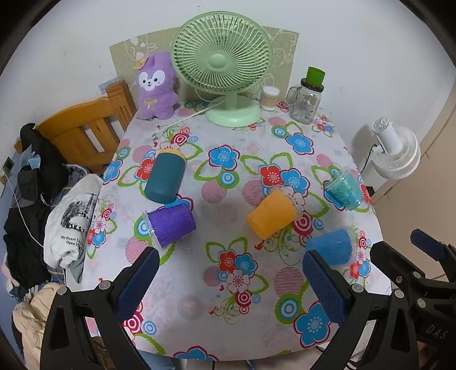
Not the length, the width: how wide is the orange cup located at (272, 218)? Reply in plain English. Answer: The width across the orange cup located at (272, 218) works out to 8.2 centimetres.
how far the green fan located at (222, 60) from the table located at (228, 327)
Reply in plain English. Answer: distance from the green fan located at (222, 60) to the table located at (228, 327) is roughly 49.2 centimetres
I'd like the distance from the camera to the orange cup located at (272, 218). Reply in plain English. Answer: The orange cup located at (272, 218) appears at a camera distance of 28.6 centimetres.
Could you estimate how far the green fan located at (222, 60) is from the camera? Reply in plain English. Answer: The camera is separated from the green fan located at (222, 60) by 26.4 centimetres.
